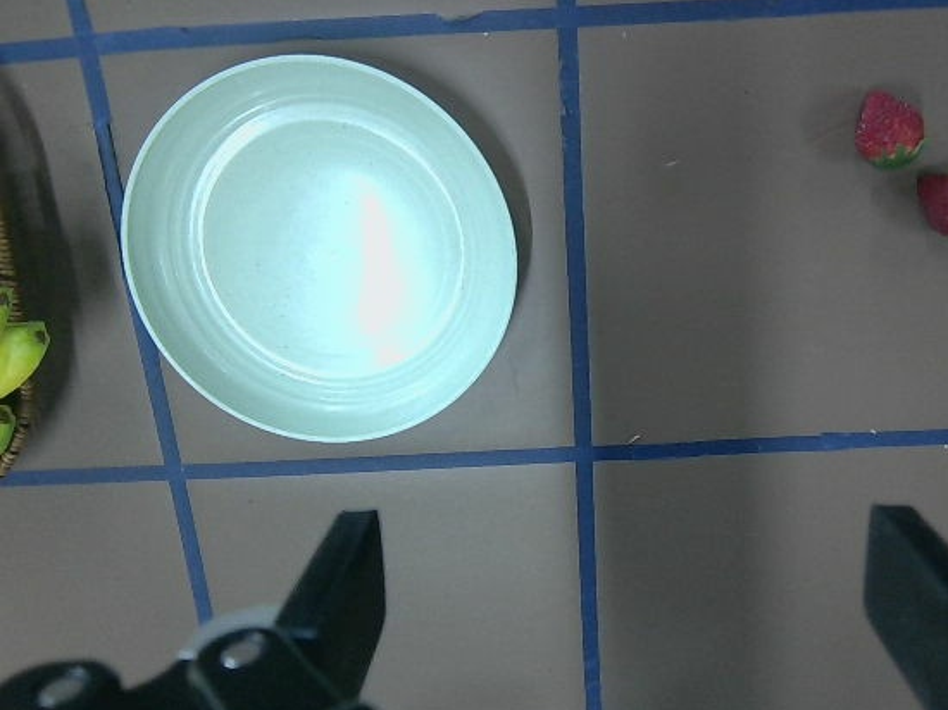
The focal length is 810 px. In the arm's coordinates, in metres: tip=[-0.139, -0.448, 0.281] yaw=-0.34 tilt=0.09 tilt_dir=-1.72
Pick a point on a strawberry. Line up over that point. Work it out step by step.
Strawberry: at (890, 124)
Spot straight below the gripper: (589, 249)
Gap right in the image ≈ 0.145 m
Gap up in the image ≈ 0.062 m
Image right, in the arm's axes = (cos(yaw), sin(yaw)) = (cos(-0.34), sin(-0.34)) = (0.943, -0.333)
Image up, in the arm's axes = (-sin(yaw), cos(yaw)) = (0.333, 0.943)
Move = gap right · image right + gap up · image up = 0.145 · (0.943, -0.333) + 0.062 · (0.333, 0.943) = (0.157, 0.010) m
New position = tip + move = (-0.139, -0.448) + (0.157, 0.010) = (0.018, -0.438) m
Distance to move = √(0.157² + 0.010²) = 0.157 m
Lined up before moving (within 0.02 m)? 0.157 ≥ 0.02, so no
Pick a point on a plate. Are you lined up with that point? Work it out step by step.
Plate: at (319, 249)
Spot straight below the gripper: (589, 249)
Gap right in the image ≈ -0.141 m
Gap up in the image ≈ 0.004 m
Image right, in the arm's axes = (cos(yaw), sin(yaw)) = (cos(-0.34), sin(-0.34)) = (0.943, -0.333)
Image up, in the arm's axes = (-sin(yaw), cos(yaw)) = (0.333, 0.943)
Move = gap right · image right + gap up · image up = -0.141 · (0.943, -0.333) + 0.004 · (0.333, 0.943) = (-0.132, 0.051) m
New position = tip + move = (-0.139, -0.448) + (-0.132, 0.051) = (-0.271, -0.397) m
Distance to move = √((-0.132)² + 0.051²) = 0.142 m
Lined up (within 0.02 m)? 0.142 ≥ 0.02, so no
